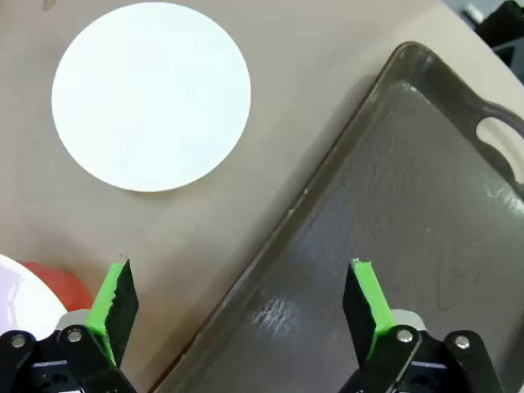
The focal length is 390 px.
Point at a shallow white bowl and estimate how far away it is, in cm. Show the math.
Location: (151, 95)
Endpoints: (51, 96), (250, 96)
Apparent size = 250 − 51 = 199 px
Actual size ≈ 11.5 cm
Depth = focal length × actual size / apparent size = 390 × 11.5 / 199 = 22.5 cm
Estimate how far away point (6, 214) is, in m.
0.232
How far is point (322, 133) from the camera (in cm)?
27.3
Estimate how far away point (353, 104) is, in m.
0.281
